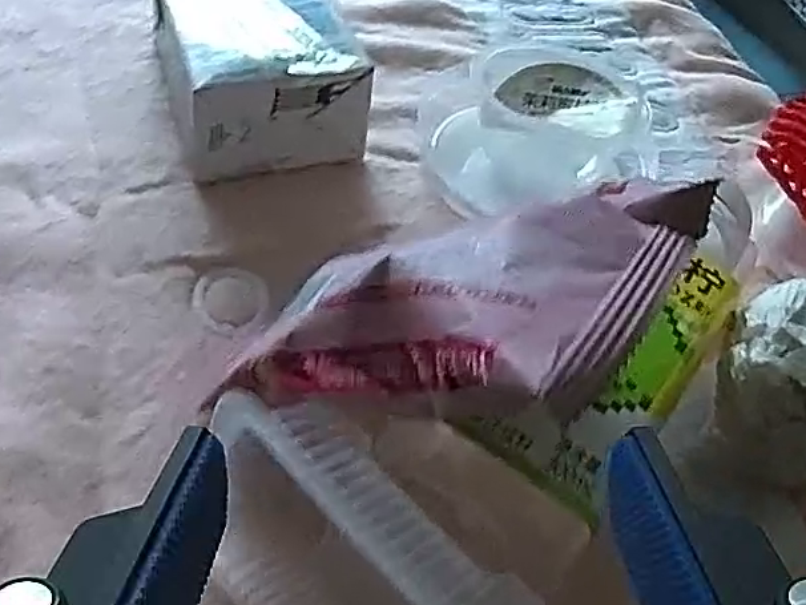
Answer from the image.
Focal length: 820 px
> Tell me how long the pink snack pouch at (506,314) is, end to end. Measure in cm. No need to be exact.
9 cm.
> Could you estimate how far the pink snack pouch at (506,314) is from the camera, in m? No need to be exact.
0.15 m.
